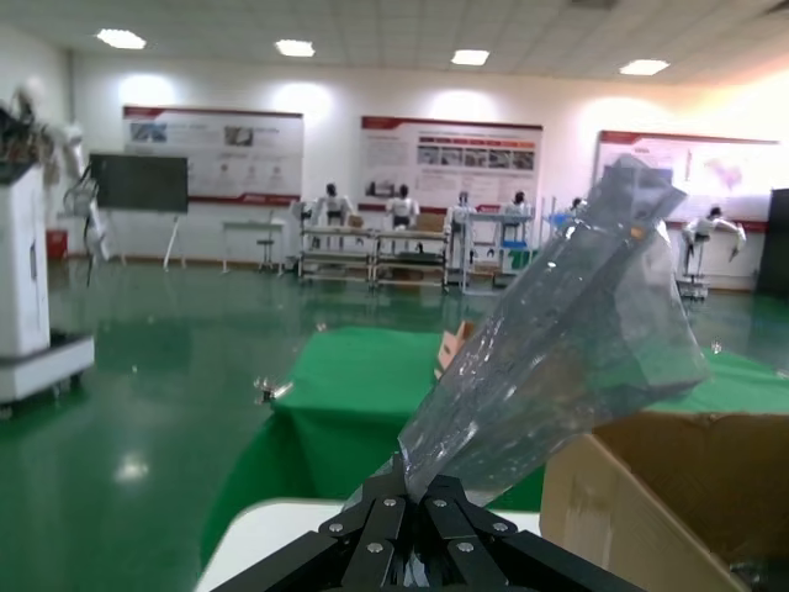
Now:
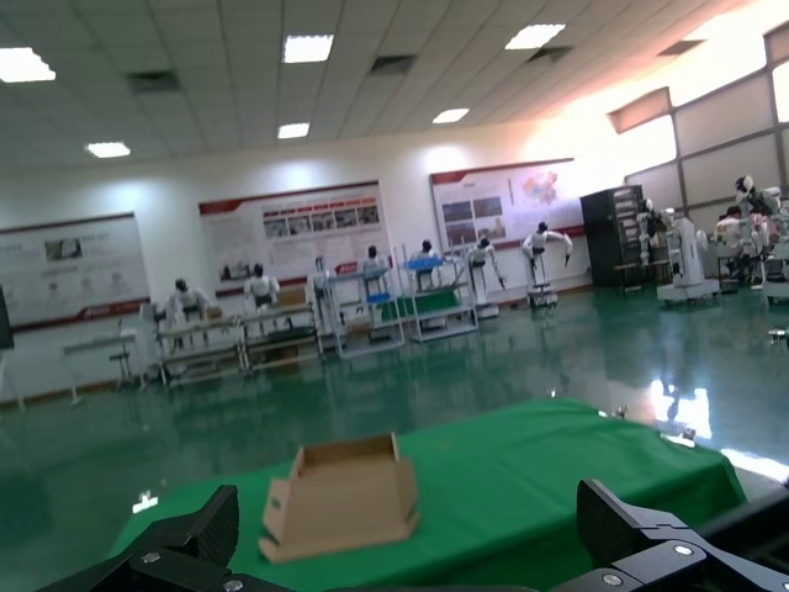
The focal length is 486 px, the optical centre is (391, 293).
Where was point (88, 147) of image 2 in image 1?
[278, 42]
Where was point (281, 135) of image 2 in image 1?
[456, 60]
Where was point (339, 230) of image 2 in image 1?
[490, 169]
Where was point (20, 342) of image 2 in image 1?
[192, 210]
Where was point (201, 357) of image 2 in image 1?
[335, 259]
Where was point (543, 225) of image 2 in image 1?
[716, 210]
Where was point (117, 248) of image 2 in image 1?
[283, 144]
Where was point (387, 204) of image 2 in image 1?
[546, 152]
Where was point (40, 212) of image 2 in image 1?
[226, 98]
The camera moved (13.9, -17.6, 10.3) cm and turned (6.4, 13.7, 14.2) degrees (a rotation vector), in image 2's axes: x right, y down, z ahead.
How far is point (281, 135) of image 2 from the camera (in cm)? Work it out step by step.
Match in image 1: (456, 60)
Lens distortion: small
With the camera's turn undone = (456, 60) rotated by (-6.4, -13.7, -14.2) degrees = (289, 127)
Shift in x = 289 - 281 = 8 px, too small to triangulate
Estimated depth ~ 823.8 cm
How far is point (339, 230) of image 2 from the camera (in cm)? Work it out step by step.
Match in image 1: (490, 169)
Lens distortion: small
With the camera's turn undone = (490, 169) rotated by (-6.4, -13.7, -14.2) degrees = (347, 221)
Shift in y = 221 - 230 = -9 px, too small to triangulate
Estimated depth ~ 897.0 cm
